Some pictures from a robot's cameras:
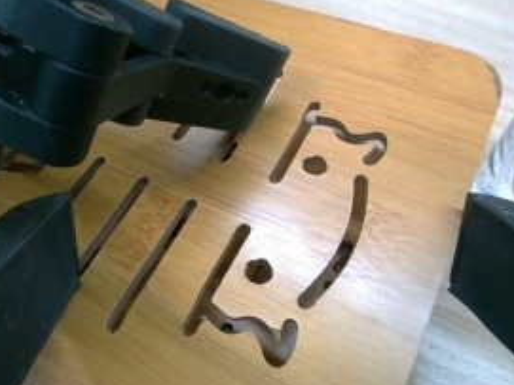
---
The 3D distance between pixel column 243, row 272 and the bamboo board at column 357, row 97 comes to 2.0 inches.
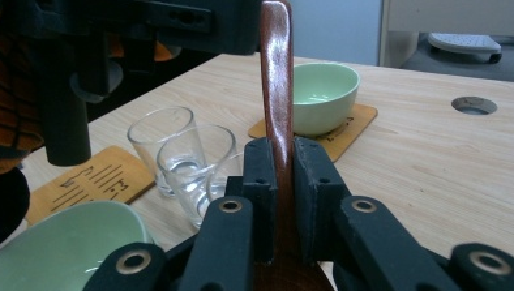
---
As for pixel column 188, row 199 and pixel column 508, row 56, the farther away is pixel column 508, row 56.
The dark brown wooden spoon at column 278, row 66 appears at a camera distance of 3.6 inches.
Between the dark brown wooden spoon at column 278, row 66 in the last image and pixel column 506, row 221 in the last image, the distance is 10.6 inches.
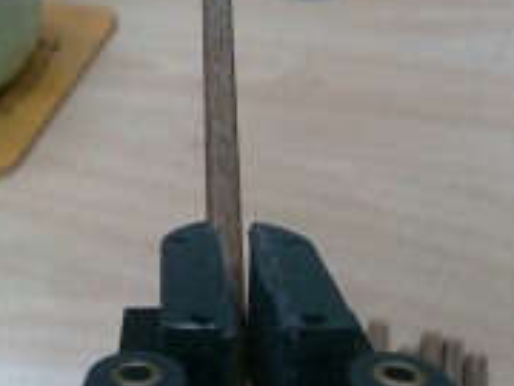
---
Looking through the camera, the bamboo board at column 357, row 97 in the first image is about 4.1 inches away.
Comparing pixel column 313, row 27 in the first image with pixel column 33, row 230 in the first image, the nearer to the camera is pixel column 33, row 230 in the first image.
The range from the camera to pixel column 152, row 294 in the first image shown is 3.4 inches.
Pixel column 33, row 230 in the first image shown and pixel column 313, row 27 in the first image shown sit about 4.0 inches from each other.
